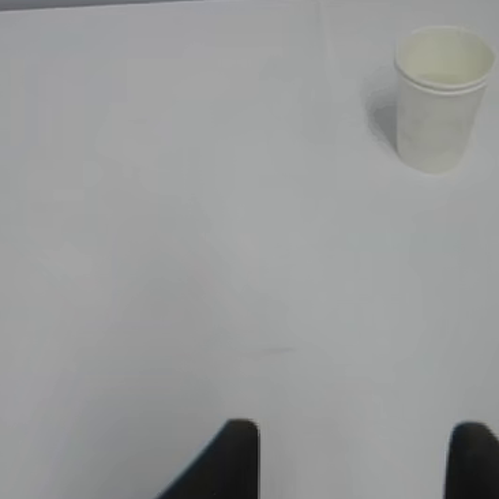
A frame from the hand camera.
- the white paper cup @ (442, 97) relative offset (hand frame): Right 0.059 m, up 0.027 m, forward 0.360 m
